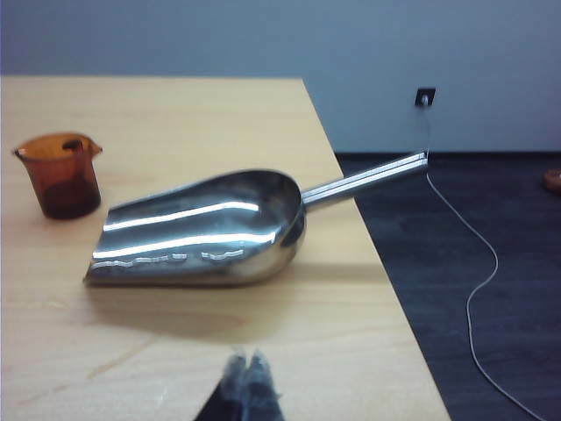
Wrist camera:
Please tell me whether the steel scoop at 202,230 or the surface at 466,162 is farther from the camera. the surface at 466,162
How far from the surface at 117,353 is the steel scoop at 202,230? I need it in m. 0.109 metres
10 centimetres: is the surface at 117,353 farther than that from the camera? yep
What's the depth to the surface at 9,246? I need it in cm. 32.1 centimetres
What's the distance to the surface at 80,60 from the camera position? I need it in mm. 1628 millimetres
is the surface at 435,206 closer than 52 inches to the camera nope
